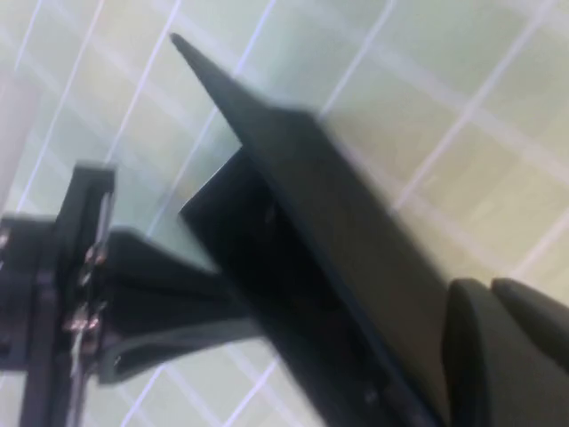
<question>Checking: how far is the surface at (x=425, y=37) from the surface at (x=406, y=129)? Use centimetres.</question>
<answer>Somewhere around 3.5 cm.</answer>
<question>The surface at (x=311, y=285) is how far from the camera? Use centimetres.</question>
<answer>That's 21.3 cm.</answer>
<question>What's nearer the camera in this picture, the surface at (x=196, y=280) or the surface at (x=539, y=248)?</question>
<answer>The surface at (x=539, y=248), I think.</answer>
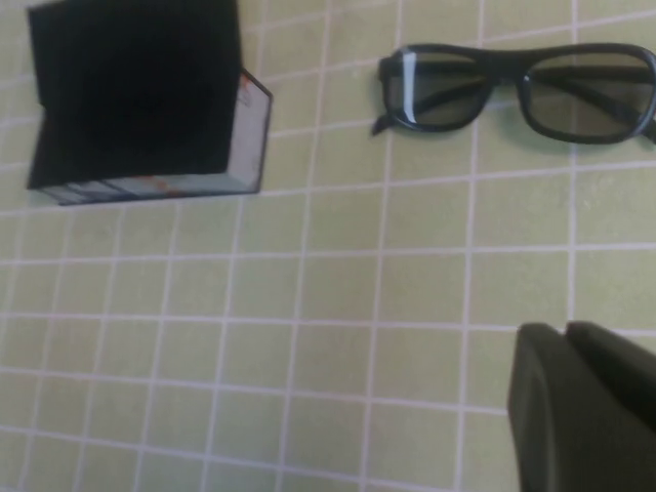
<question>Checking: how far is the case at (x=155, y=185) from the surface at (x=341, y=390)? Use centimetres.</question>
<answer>Somewhere around 17.7 cm.</answer>
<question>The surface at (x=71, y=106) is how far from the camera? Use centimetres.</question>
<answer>That's 43.0 cm.</answer>
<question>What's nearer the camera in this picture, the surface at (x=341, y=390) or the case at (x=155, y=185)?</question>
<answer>The surface at (x=341, y=390), I think.</answer>
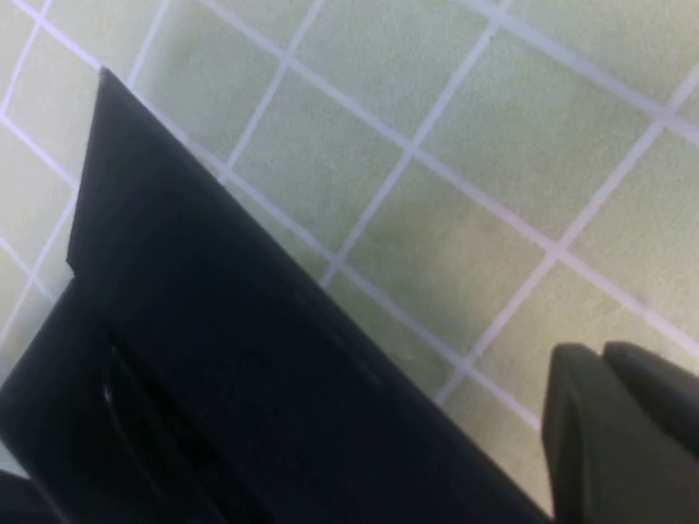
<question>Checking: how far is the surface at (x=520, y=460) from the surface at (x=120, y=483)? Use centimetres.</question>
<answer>Somewhere around 12.5 cm.</answer>
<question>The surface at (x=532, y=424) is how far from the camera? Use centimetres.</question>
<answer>That's 18.4 cm.</answer>
